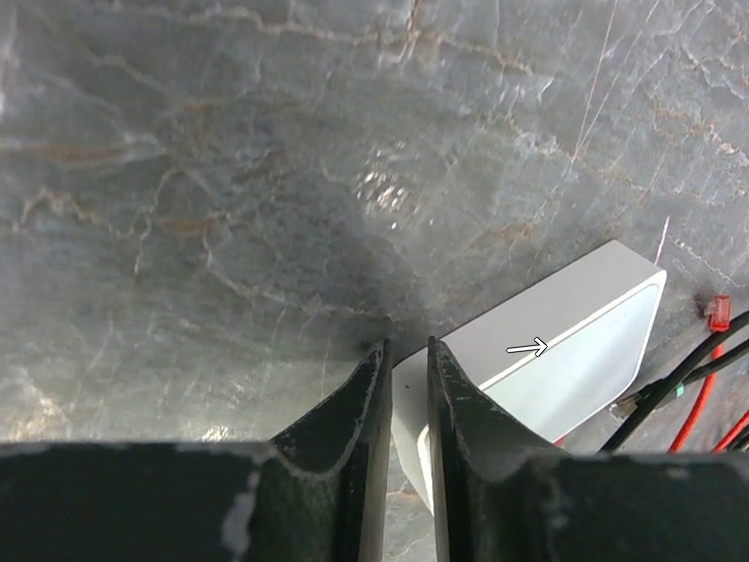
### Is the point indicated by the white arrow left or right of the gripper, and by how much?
4.2 cm right, roughly.

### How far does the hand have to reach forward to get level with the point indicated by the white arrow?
Roughly 0.7 cm.

